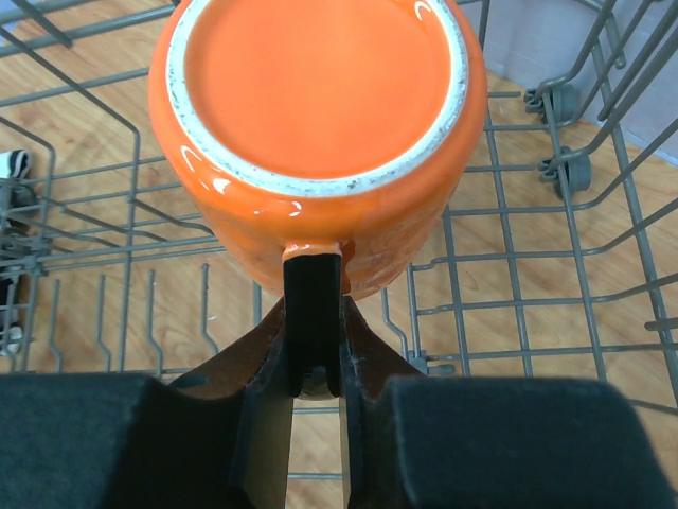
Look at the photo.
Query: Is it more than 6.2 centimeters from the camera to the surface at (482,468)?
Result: no
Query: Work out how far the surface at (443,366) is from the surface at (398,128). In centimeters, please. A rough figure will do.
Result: 21 centimeters
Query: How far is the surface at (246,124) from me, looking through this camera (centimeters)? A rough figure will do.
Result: 9 centimeters
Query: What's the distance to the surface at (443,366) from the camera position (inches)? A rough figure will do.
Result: 10 inches
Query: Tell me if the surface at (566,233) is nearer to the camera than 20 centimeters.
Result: no
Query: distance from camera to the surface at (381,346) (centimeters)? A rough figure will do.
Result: 10 centimeters
